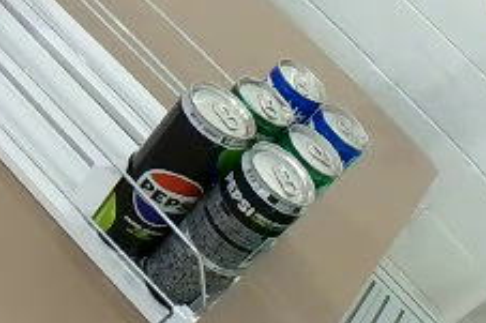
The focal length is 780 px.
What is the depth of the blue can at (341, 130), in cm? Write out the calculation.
Real span ≈ 5.1 cm
Opposite edges: (321, 106), (361, 154)
Apparent span = √((361 − 321)² + (154 − 106)²) = 62 px
Depth = focal length × real span / apparent span = 780 × 5.1 / 62 = 64.2 cm
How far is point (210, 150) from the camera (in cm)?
50.1
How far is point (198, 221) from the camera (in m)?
0.52
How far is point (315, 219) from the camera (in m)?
0.79
